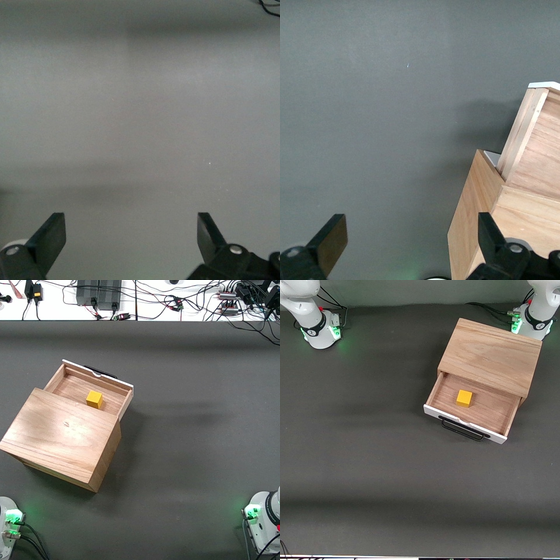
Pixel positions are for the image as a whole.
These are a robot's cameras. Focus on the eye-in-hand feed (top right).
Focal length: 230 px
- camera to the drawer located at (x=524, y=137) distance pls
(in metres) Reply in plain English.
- The range from the camera to the drawer located at (x=524, y=137) is 0.359 meters.
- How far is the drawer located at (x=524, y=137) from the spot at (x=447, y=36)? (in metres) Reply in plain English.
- A straight line from the drawer located at (x=524, y=137) to the spot at (x=447, y=36) would be 0.276 meters long.
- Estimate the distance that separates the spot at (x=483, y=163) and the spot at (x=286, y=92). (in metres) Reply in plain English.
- The spot at (x=286, y=92) lies at a distance from the spot at (x=483, y=163) of about 0.478 meters.
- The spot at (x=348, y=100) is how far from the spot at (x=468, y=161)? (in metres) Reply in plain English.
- The distance of the spot at (x=468, y=161) from the spot at (x=348, y=100) is about 0.325 meters.
